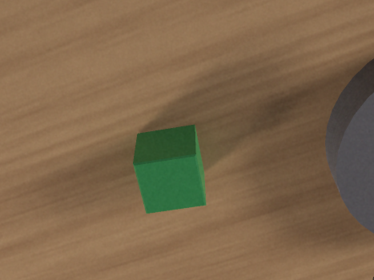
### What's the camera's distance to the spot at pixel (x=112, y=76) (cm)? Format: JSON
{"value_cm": 27}

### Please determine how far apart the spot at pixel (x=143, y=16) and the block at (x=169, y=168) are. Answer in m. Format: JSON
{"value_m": 0.07}

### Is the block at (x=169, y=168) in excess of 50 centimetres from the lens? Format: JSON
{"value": false}

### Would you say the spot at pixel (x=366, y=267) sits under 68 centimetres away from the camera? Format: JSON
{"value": true}

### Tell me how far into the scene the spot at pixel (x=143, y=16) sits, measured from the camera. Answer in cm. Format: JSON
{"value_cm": 26}

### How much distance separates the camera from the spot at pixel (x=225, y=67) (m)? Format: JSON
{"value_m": 0.27}

